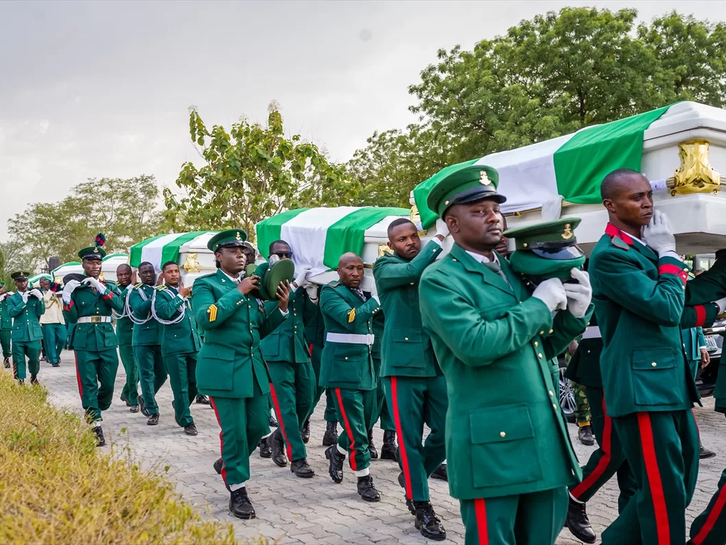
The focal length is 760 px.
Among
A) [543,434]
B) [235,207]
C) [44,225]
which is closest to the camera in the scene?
[543,434]

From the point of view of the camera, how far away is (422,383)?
195 inches

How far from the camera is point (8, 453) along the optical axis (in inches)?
161

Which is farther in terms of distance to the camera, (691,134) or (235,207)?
(235,207)

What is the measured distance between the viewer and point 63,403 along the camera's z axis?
10548mm

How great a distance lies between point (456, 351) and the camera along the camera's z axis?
2706 millimetres

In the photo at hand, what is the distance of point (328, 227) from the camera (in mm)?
7216

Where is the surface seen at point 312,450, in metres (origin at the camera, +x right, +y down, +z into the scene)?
(-0.49, 1.75, 7.46)

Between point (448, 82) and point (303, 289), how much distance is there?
1445 centimetres

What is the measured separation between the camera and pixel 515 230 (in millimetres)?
2828

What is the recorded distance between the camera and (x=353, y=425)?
578 cm

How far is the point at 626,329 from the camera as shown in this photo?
142 inches

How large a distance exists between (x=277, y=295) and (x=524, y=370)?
2816 millimetres

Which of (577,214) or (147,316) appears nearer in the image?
(577,214)

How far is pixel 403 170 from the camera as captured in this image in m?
23.6

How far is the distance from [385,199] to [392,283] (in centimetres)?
1941

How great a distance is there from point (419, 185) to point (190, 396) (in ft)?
15.1

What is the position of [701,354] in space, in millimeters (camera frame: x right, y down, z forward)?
(2927, 706, 6589)

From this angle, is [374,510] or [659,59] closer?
[374,510]

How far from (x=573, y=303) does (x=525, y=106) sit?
53.4 feet

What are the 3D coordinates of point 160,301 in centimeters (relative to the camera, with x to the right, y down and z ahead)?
(-235, 34, 874)

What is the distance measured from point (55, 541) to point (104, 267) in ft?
43.3

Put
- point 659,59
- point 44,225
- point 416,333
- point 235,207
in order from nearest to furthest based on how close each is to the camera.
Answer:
point 416,333 → point 235,207 → point 659,59 → point 44,225
